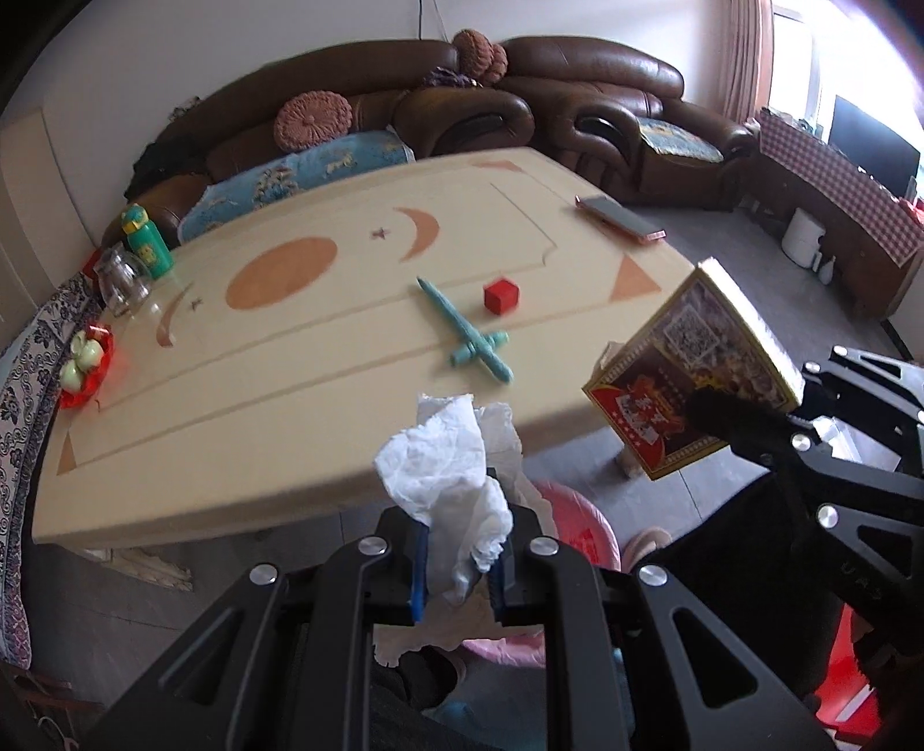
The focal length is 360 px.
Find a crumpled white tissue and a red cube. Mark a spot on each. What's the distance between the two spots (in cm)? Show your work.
Crumpled white tissue: at (448, 486), depth ≈ 8.9 cm
Red cube: at (501, 296), depth ≈ 38.2 cm
Difference across the image ≈ 13.7 cm
Depth difference = 38.2 - 8.9 = 29.3 cm
Distance = √(difference across the image² + depth difference²) = √(13.7² + 29.3²) = 32.3 cm
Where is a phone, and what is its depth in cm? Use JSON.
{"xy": [621, 217], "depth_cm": 51.0}
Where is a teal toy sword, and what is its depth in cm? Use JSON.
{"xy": [468, 335], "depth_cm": 36.9}
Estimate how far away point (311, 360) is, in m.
0.386
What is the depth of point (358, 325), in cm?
41.2
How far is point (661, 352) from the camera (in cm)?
11.9
